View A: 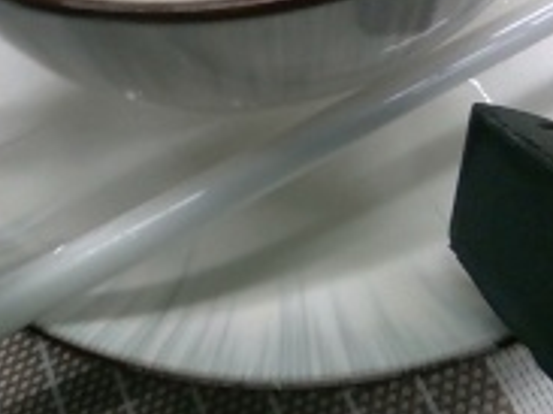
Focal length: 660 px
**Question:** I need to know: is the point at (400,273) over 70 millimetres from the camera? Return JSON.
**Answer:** {"answer": true}

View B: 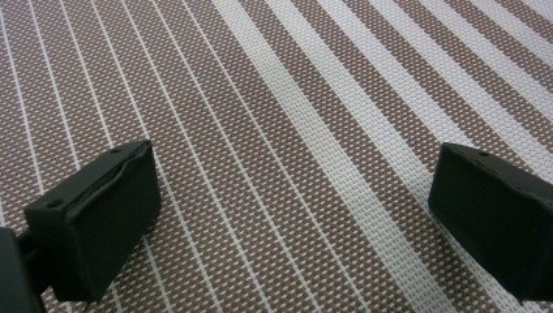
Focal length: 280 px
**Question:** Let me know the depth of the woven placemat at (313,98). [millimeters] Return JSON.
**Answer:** {"answer_mm": 113}

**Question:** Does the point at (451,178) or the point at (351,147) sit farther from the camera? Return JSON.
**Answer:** {"answer": "point at (351,147)"}

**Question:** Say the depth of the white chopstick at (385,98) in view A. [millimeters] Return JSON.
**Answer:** {"answer_mm": 104}

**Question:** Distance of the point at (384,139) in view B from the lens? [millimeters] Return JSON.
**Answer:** {"answer_mm": 106}

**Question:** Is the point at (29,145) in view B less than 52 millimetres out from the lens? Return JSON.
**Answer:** {"answer": false}

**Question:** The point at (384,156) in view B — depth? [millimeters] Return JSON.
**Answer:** {"answer_mm": 104}

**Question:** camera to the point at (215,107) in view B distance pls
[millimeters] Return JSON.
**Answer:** {"answer_mm": 110}

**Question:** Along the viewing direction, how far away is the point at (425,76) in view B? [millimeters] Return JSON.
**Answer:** {"answer_mm": 119}

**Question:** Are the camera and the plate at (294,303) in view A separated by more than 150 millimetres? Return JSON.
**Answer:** {"answer": false}

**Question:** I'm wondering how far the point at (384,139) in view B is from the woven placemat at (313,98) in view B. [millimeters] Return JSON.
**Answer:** {"answer_mm": 31}

